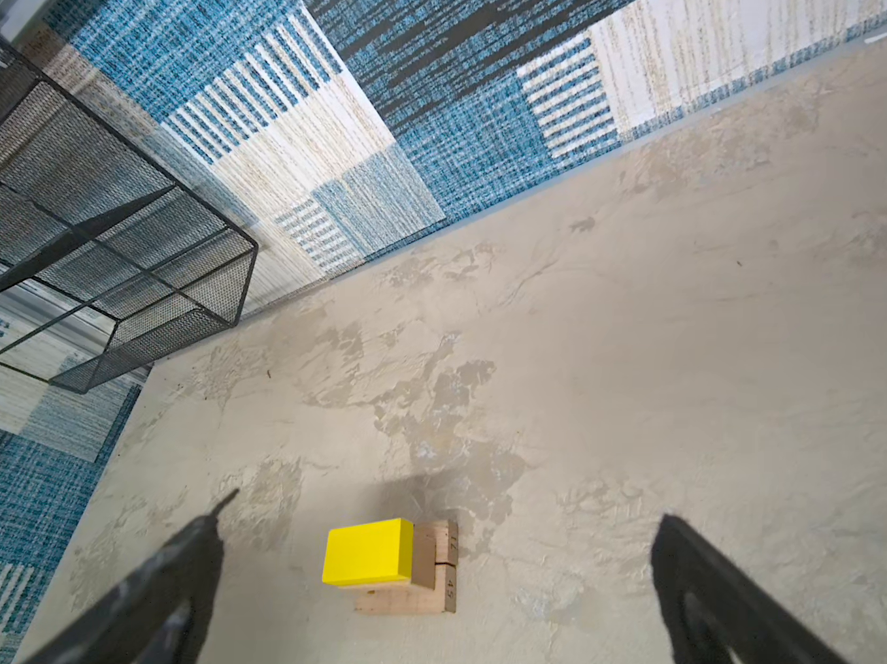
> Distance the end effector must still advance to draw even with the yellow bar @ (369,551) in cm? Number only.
12.0
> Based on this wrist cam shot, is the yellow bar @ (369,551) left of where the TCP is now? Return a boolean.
true
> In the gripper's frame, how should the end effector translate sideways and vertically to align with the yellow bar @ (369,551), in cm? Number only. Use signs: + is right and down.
-4.1, 17.3
